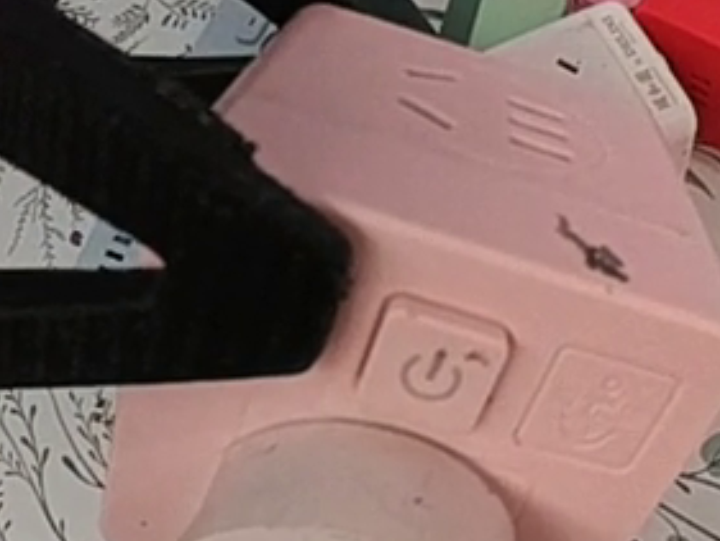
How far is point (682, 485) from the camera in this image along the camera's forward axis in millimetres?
263

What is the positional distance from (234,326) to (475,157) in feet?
0.105

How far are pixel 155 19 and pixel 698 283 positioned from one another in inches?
13.70

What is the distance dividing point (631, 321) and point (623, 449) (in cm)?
1.4

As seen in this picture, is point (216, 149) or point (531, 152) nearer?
point (216, 149)

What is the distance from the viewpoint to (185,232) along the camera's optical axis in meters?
0.071

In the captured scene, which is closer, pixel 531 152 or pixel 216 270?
pixel 216 270

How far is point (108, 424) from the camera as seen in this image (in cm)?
31.1

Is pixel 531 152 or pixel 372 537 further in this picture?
pixel 531 152

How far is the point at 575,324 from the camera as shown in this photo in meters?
0.077

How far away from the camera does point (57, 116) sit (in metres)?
0.066

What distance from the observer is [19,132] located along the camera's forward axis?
6.6 cm

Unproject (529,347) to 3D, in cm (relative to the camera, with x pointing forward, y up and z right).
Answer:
(7.9, -0.7, 1.5)

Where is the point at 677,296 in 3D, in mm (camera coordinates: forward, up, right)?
(79, -3, 30)

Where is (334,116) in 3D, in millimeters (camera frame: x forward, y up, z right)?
(91, 16, -3)

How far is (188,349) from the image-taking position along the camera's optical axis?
78mm

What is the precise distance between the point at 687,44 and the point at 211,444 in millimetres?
231

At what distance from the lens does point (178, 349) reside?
78 mm

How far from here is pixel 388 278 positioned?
7.7cm
